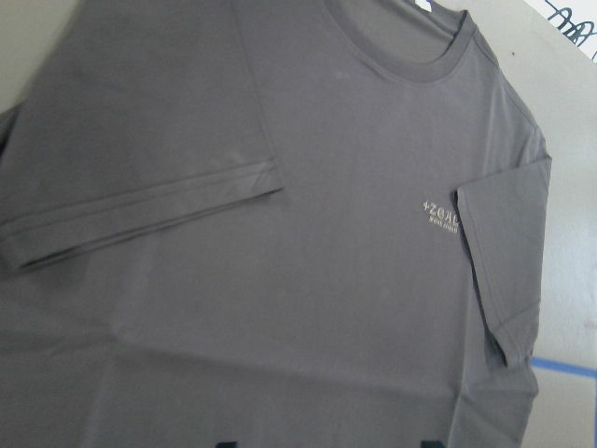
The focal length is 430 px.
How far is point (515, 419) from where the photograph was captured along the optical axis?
0.41 metres

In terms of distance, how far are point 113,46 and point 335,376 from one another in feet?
0.86

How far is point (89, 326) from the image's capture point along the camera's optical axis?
23.4 cm

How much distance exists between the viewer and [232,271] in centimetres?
28.1

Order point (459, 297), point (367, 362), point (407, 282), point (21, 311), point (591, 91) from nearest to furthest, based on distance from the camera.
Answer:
point (21, 311) → point (367, 362) → point (407, 282) → point (459, 297) → point (591, 91)

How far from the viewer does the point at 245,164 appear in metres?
0.29

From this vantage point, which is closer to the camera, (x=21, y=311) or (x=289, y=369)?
(x=21, y=311)

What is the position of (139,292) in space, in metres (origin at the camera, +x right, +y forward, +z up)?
(-0.092, 0.249, -0.038)

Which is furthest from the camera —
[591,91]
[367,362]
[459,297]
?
[591,91]

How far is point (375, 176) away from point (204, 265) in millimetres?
160

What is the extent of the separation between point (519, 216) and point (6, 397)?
45.3cm

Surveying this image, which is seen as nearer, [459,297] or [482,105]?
[459,297]

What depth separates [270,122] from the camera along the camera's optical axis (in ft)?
1.00

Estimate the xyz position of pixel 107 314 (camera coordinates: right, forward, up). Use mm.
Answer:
(-106, 240, -48)

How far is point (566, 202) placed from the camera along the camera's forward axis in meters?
0.50

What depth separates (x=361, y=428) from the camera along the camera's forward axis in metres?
0.32

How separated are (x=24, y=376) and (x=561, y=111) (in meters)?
0.58

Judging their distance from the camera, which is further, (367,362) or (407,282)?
(407,282)

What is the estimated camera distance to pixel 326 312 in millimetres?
316

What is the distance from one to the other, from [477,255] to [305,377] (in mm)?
211

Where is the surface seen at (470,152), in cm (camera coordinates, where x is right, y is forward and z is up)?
(16.6, 42.0, 7.2)

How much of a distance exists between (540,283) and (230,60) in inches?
15.17

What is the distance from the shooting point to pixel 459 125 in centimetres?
41.5
